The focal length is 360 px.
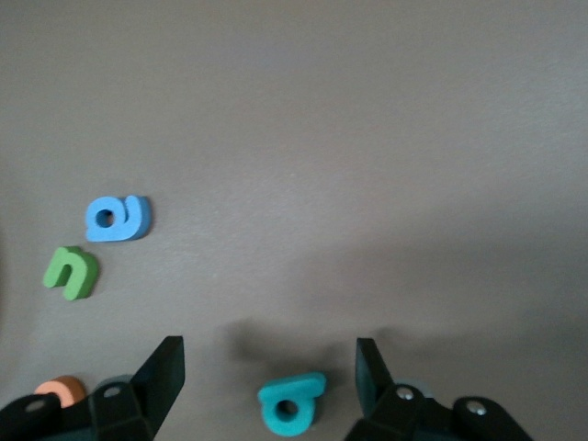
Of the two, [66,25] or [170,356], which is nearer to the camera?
[170,356]

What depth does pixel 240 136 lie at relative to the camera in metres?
0.19

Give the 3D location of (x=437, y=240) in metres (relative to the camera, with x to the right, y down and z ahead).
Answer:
(0.066, 0.009, 0.166)

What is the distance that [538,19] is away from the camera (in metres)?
0.16

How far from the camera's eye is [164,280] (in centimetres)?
18.9

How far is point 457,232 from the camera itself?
16.5 centimetres

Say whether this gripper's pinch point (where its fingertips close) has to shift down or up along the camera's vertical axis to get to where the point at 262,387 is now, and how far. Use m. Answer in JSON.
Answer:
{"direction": "down", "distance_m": 0.023}

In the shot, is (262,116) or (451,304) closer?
(451,304)

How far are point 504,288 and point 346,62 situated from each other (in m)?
0.13

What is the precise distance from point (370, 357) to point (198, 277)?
3.85 inches

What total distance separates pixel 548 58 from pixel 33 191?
27.9 cm

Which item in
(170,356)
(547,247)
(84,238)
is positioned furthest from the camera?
(84,238)

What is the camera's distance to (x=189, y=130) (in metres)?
0.19

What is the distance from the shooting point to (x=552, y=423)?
0.15 metres

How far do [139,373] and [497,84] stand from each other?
0.19m

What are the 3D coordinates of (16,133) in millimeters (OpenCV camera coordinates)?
(-167, -53, 210)

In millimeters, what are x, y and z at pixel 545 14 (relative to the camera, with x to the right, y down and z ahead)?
(115, -96, 163)

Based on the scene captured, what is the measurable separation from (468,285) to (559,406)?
0.06 m

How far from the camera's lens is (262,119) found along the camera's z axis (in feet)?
0.60

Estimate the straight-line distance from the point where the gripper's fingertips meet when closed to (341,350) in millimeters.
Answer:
34

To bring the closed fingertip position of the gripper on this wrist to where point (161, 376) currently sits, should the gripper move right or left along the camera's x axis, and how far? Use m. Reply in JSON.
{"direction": "left", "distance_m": 0.038}

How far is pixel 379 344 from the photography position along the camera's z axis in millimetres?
169

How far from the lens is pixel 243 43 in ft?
0.62

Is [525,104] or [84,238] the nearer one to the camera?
[525,104]

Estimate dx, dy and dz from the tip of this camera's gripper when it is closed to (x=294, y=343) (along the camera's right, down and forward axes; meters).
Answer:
(0.010, 0.000, 0.012)

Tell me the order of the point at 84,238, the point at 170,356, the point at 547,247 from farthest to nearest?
1. the point at 84,238
2. the point at 547,247
3. the point at 170,356

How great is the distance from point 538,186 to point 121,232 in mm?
204
